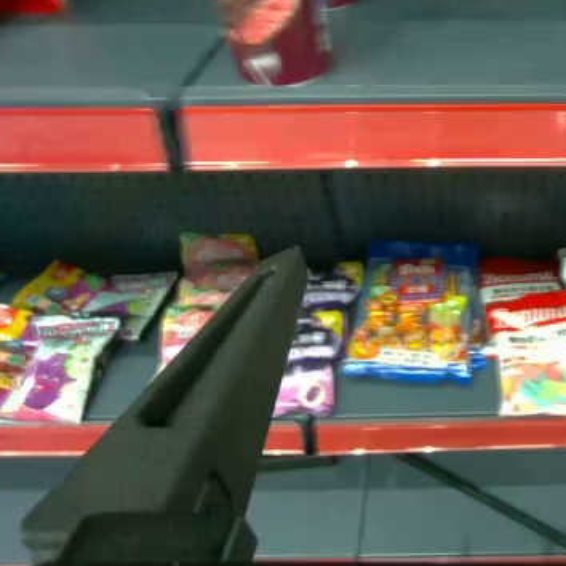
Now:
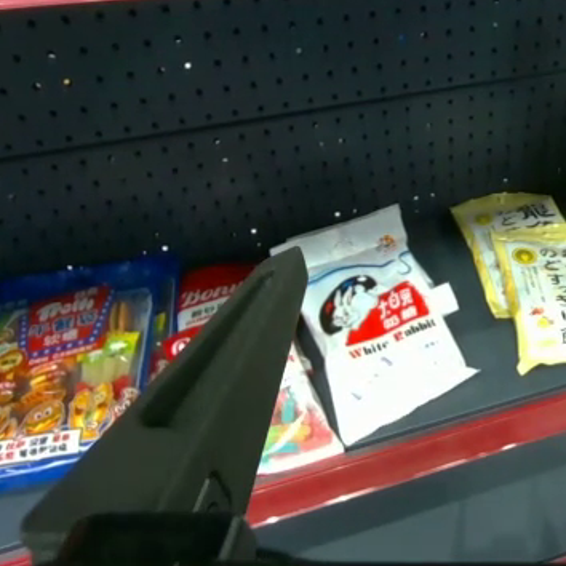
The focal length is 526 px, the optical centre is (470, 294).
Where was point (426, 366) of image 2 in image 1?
out of view
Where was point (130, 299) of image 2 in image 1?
[456, 272]
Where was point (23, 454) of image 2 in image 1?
[406, 360]
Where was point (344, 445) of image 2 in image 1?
out of view
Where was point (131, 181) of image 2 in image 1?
[477, 191]
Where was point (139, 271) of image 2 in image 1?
[456, 251]
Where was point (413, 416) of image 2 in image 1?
out of view
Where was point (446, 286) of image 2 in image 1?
out of view
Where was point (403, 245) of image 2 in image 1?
out of view
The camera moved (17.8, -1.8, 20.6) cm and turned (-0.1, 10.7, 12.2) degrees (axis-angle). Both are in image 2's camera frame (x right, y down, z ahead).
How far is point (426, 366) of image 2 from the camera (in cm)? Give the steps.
Same point in image 1: out of view, so can't triangulate
Depth by eye ≈ 49.0 cm
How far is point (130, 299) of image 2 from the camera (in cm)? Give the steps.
Same point in image 1: (456, 272)
Lens distortion: small
Without the rotation = (456, 272) rotated by (0.1, -10.7, -12.2) degrees = (352, 285)
Shift in x = 352 − 130 = 222 px
Pixels from centre = 352 − 470 = -118 px
Depth = (focal length × move right − pixels from centre × move ahead) ÷ shift = (526 × 17.8 − (-118) × 20.6) ÷ 222 = (9362.8 − (-2430.8)) ÷ 222 = 11793.6 ÷ 222 = 53.1 cm
